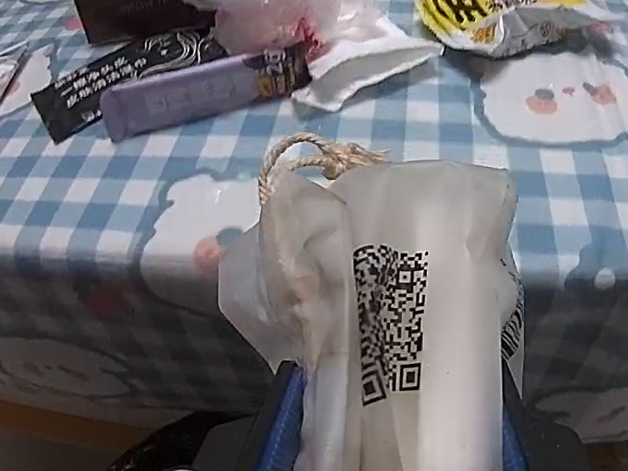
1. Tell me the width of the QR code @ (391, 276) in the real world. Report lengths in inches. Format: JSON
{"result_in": 0.5}
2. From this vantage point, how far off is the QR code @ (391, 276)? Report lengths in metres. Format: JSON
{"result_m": 0.110}
